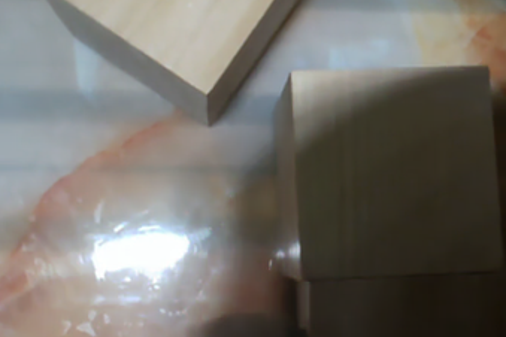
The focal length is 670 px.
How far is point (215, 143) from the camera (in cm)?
24.7
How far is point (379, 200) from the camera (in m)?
0.192
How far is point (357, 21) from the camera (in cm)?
25.7
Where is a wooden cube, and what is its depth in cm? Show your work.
Location: (384, 130)
Endpoints: (382, 71), (392, 275)
Size in pixels = √((392 − 382)² + (275 − 71)²) = 204 px
True size ≈ 5.9 cm
Distance from the camera = focal length × true size / size in pixels = 670 × 5.9 / 204 = 19.4 cm
